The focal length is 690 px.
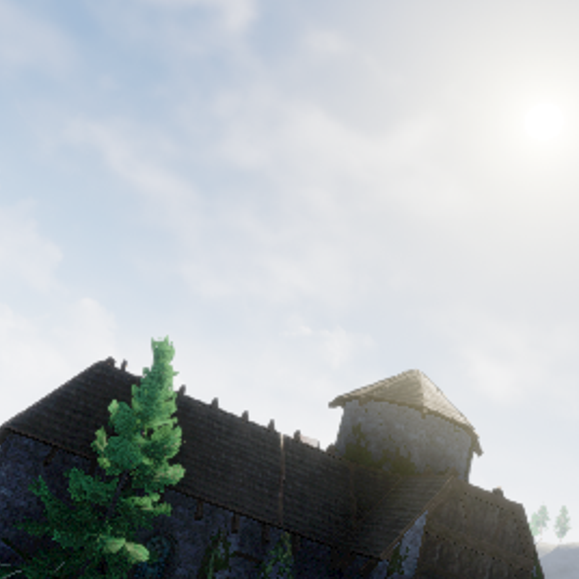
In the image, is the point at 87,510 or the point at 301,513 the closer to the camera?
the point at 87,510

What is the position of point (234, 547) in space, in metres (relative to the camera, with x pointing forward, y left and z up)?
(23.38, 1.81, -8.31)

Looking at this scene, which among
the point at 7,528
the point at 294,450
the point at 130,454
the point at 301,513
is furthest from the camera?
the point at 294,450

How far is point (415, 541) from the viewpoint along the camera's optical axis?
22917 millimetres

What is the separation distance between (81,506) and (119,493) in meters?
1.07

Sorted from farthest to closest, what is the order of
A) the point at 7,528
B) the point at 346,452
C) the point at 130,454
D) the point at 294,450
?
1. the point at 346,452
2. the point at 294,450
3. the point at 7,528
4. the point at 130,454

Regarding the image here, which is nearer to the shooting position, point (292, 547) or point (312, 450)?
point (292, 547)

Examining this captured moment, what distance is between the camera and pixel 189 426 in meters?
24.7

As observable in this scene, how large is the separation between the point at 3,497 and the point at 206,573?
22.1 ft

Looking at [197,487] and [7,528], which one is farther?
[197,487]

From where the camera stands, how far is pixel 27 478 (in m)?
21.4

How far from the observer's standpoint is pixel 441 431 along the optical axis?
1107 inches

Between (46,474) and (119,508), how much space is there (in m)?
3.03

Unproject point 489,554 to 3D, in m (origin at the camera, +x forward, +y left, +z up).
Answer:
(23.93, -6.63, -8.67)

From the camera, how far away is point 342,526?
2524 centimetres

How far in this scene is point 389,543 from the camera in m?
22.8

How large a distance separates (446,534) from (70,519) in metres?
12.0

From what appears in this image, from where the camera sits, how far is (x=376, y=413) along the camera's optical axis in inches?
1124

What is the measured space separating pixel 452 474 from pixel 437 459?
2.91 metres

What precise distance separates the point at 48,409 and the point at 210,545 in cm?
681

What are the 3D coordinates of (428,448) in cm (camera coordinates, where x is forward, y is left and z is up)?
(2778, -544, -608)

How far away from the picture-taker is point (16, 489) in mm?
21265

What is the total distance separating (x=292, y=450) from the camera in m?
26.5
